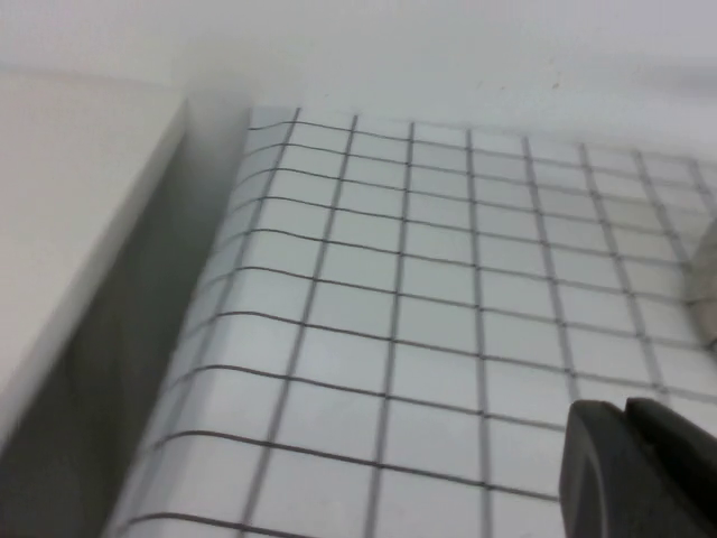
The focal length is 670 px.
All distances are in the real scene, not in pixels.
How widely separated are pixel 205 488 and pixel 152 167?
0.903 feet

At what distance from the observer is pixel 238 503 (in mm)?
286

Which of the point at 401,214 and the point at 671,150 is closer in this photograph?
the point at 401,214

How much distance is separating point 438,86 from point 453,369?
30.3 centimetres

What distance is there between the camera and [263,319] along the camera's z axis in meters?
0.376

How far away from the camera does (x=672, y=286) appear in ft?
1.489

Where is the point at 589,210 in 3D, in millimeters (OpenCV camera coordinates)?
(179, -52, 518)

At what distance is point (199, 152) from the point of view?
0.614 metres

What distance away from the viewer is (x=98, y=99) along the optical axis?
0.544 m

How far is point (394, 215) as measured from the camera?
47.6cm

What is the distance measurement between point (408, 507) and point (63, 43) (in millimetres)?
464

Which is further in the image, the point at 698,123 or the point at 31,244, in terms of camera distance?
the point at 698,123

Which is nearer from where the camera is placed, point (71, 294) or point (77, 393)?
point (71, 294)

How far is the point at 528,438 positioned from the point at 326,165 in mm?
271

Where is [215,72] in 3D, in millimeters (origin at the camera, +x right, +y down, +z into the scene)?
(-116, -172, 569)

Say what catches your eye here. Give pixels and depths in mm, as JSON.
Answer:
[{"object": "bench", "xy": [427, 337], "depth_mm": 383}, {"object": "white cloth", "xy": [370, 293], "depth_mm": 407}, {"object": "plain white wall", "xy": [391, 50], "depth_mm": 560}]

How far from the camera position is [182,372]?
1.167ft

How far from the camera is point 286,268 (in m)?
0.413
